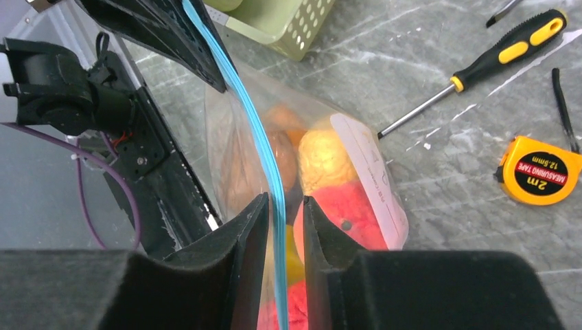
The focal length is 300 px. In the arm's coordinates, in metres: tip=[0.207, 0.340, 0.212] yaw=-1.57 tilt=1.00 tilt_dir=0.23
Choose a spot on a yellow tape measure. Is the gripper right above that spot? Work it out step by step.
Yellow tape measure: pixel (540, 168)
Where the gripper would land: (284, 201)
Offset right in the image ≈ 0.174 m
Offset up in the image ≈ 0.026 m
Image right, in the arm's axes = (cos(yaw), sin(yaw)) = (cos(-1.57), sin(-1.57)) = (0.001, -1.000)
Image up, in the arm's axes = (-sin(yaw), cos(yaw)) = (1.000, 0.001)
Move = offset right · image right + offset up · image up = 0.174 · (0.001, -1.000) + 0.026 · (1.000, 0.001) = (0.026, -0.174) m
Target = tip + move = (0.207, 0.340) + (0.026, -0.174) = (0.233, 0.166) m
Distance to move = √(0.026² + (-0.174)²) = 0.176 m
Lined up (within 0.02 m)? 0.176 ≥ 0.02, so no
